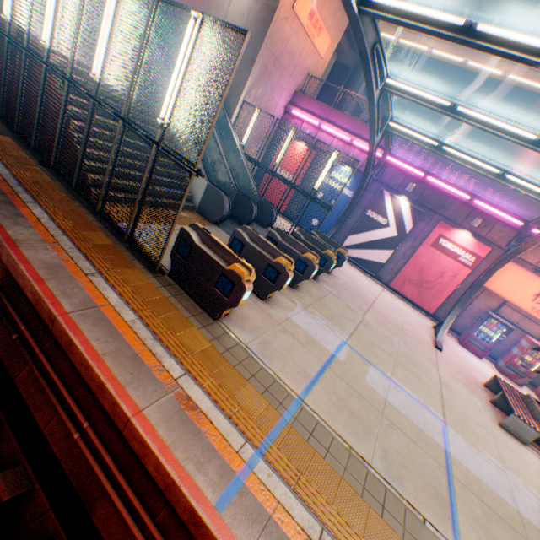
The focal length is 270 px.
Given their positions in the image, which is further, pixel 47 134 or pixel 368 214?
pixel 368 214

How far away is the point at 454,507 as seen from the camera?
470 centimetres

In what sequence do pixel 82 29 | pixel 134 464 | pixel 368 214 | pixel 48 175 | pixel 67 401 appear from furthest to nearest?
1. pixel 368 214
2. pixel 48 175
3. pixel 82 29
4. pixel 67 401
5. pixel 134 464

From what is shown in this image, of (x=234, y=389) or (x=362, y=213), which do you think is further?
(x=362, y=213)

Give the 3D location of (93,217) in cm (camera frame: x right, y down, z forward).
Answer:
(-453, -135, 693)

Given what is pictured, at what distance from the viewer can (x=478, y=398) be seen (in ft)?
29.9

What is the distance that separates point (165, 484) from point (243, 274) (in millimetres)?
3330

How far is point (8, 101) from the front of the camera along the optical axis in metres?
8.80

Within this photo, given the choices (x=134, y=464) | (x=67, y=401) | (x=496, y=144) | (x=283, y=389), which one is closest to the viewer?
(x=134, y=464)

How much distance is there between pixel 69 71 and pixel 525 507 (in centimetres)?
1454

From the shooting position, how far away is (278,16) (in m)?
13.1

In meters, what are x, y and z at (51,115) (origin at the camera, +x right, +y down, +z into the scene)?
(-6.59, -4.66, 8.12)

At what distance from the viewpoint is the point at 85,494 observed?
352 cm

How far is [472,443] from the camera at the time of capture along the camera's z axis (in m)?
6.66

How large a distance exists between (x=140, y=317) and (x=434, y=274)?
14.7 meters

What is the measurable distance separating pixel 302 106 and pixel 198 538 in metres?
19.6

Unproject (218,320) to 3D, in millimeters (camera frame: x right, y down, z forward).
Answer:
(-1133, 1096, 5895)

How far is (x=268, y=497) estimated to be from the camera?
3430 millimetres

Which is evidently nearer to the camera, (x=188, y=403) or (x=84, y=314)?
(x=188, y=403)

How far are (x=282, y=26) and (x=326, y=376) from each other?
1659 cm

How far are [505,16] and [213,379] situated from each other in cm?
2046

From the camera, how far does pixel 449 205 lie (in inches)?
547

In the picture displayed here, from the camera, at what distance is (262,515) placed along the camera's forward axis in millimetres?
3227
